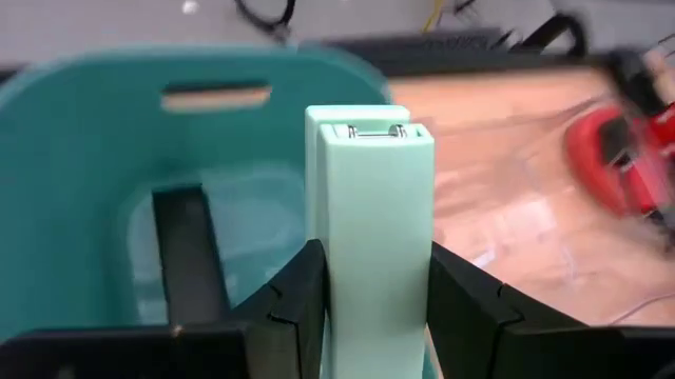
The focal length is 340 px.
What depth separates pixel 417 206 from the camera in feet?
0.280

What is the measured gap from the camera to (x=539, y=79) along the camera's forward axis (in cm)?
43.7

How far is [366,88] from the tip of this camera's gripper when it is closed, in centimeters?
11.7

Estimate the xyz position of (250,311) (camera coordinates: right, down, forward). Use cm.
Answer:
(-1.7, 2.2, 6.3)

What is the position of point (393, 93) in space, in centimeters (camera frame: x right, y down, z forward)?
(5.5, -10.2, 35.0)

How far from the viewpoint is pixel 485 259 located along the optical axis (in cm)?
32.4

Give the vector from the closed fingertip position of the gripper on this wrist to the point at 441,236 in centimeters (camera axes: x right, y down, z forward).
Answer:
(8.3, 2.1, 20.6)

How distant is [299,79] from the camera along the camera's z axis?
19.6cm

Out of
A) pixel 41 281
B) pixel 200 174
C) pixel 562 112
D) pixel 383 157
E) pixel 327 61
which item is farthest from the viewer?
pixel 562 112

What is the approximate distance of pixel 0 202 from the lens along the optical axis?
12.3cm

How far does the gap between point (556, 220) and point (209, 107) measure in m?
0.365

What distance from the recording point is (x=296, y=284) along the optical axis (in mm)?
74

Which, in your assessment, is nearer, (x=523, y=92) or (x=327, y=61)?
(x=327, y=61)

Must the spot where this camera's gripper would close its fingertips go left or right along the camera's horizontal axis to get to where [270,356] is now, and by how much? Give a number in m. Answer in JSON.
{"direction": "left", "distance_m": 0.020}

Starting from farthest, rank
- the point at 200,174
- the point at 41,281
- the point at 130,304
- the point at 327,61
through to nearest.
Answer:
1. the point at 200,174
2. the point at 130,304
3. the point at 327,61
4. the point at 41,281

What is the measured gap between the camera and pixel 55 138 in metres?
0.151

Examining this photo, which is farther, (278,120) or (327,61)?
(278,120)

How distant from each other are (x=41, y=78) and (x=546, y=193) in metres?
0.428

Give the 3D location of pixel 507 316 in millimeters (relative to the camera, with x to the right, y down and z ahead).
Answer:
(30, 22, 61)

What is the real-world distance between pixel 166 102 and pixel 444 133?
0.875 ft

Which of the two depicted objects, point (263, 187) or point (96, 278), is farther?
point (263, 187)

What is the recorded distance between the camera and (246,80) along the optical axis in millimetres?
189

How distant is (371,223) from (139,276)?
20.2cm

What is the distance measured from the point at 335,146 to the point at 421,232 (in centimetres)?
3.1

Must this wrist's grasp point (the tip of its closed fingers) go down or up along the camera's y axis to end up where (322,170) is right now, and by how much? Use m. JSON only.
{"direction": "up", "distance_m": 0.025}

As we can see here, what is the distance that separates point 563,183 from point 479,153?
0.118 m

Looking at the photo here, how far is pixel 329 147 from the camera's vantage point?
8.1 cm
